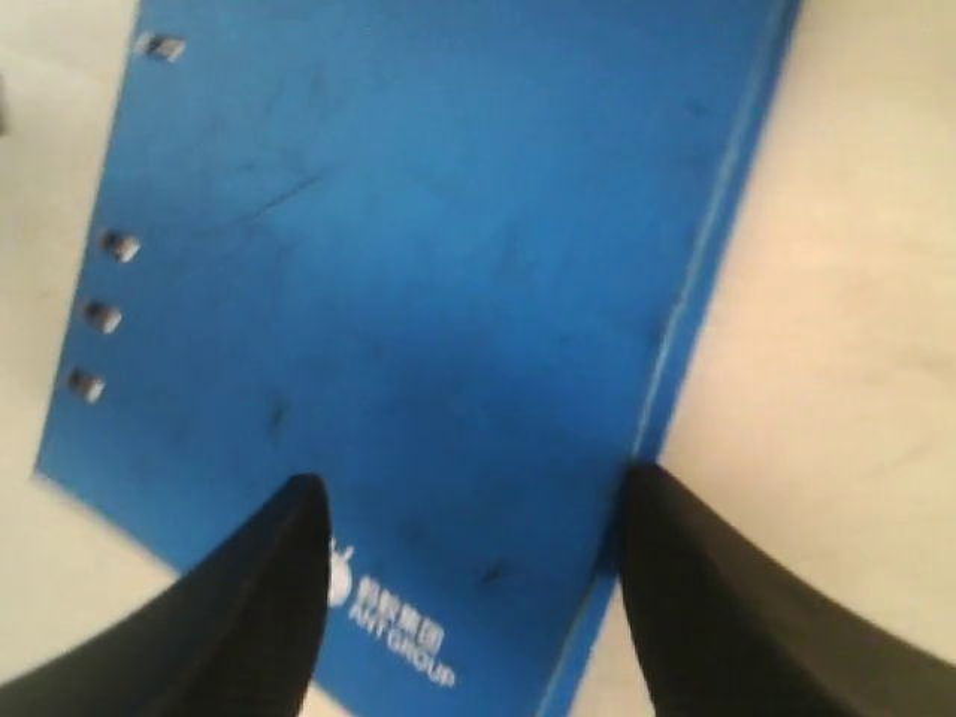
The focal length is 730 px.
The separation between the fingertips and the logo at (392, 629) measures 3 cm.
